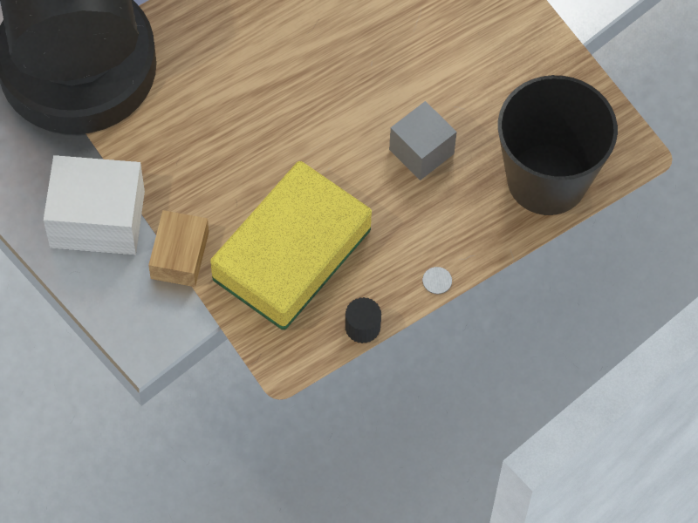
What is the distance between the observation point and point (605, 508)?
1209mm

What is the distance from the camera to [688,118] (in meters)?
2.51

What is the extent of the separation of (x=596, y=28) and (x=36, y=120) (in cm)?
45.1

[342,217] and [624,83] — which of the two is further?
[624,83]

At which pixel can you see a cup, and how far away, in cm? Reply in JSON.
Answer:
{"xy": [555, 141], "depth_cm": 175.6}

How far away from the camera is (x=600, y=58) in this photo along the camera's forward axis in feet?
8.35

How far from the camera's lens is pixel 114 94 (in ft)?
5.71

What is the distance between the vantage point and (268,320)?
1696 mm

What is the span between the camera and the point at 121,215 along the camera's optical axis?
1680 millimetres

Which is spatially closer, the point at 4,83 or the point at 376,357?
the point at 4,83

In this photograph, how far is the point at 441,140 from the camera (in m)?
1.73

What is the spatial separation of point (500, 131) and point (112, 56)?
11.56 inches

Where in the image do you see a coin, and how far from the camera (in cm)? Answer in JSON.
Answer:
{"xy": [437, 280], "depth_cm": 171.1}

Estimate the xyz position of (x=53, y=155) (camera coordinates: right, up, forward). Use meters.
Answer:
(-0.222, 0.080, 1.701)

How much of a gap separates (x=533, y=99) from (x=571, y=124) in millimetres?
42

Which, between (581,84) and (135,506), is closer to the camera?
(581,84)

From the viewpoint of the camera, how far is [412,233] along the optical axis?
5.677ft

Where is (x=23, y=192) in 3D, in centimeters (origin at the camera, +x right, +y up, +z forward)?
(-25.1, 5.3, 174.2)

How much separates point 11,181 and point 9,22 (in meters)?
0.15
